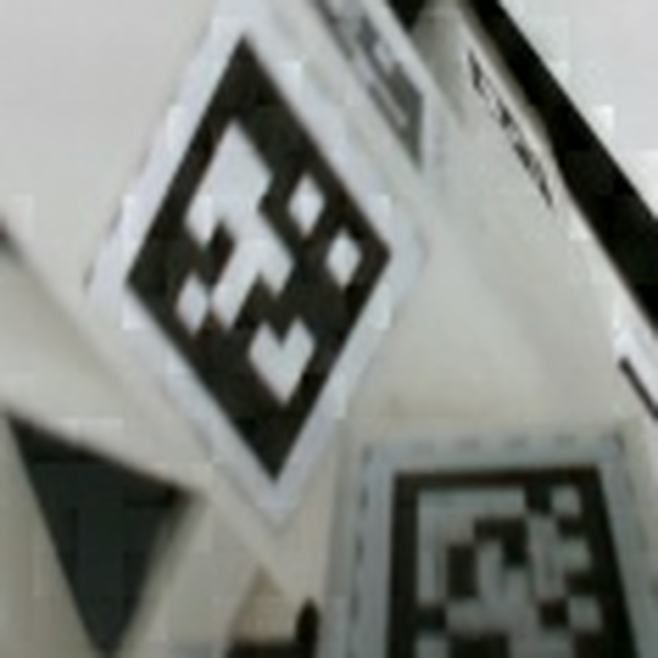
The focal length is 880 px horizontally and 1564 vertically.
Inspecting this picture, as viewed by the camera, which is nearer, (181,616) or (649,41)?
(181,616)

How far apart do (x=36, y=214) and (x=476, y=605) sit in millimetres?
53

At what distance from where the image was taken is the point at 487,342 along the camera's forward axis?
9.4cm

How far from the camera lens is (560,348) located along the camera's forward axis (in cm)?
10.5

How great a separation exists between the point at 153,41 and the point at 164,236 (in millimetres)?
12

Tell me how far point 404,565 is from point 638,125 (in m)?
0.108

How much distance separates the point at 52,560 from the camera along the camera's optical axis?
0.419 ft

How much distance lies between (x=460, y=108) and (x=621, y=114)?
0.140ft

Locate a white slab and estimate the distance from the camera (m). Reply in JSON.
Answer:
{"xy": [259, 242], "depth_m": 0.095}

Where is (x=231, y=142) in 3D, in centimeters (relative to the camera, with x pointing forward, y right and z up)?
(9.2, -1.0, 1.1)

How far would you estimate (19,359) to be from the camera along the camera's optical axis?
0.110m

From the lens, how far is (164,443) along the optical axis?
4.29 inches

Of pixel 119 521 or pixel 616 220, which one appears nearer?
pixel 616 220

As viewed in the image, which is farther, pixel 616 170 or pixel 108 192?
pixel 616 170

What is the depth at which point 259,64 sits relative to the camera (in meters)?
0.090

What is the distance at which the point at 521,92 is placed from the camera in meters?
0.182

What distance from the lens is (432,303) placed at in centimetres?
9.4

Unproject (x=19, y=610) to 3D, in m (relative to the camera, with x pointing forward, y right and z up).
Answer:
(0.120, -0.039, -0.020)
